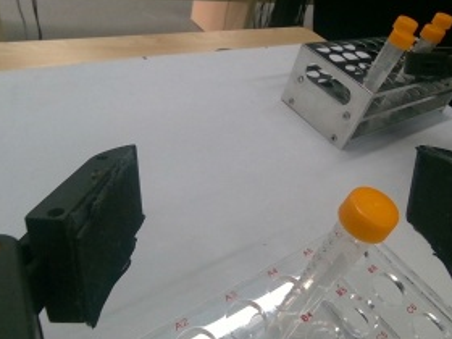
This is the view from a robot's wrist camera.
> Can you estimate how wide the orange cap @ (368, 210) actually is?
1.9cm
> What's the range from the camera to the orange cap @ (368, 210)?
13.3cm
